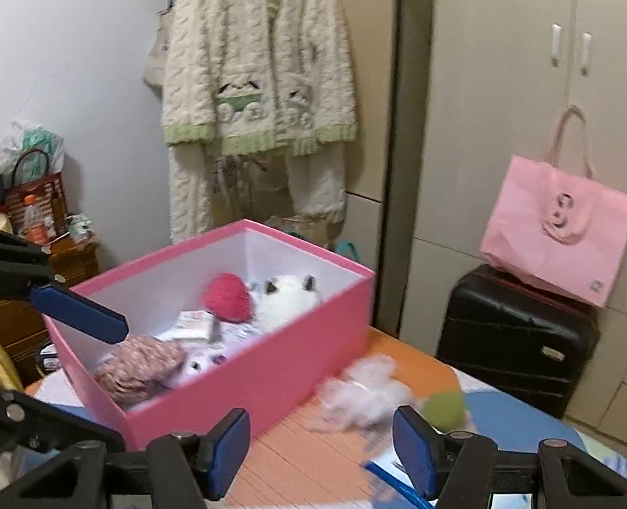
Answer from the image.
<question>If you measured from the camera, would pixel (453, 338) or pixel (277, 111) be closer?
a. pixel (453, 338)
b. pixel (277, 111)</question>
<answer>a. pixel (453, 338)</answer>
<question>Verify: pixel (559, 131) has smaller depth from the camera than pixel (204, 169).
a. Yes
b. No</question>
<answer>a. Yes</answer>
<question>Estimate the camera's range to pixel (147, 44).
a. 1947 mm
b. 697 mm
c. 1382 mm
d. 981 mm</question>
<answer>c. 1382 mm</answer>
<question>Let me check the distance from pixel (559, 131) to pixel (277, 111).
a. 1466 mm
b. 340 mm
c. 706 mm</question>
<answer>c. 706 mm</answer>
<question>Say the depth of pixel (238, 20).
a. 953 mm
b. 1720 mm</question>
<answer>a. 953 mm</answer>
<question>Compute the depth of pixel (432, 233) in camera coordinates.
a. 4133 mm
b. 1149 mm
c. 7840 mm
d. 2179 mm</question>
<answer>b. 1149 mm</answer>
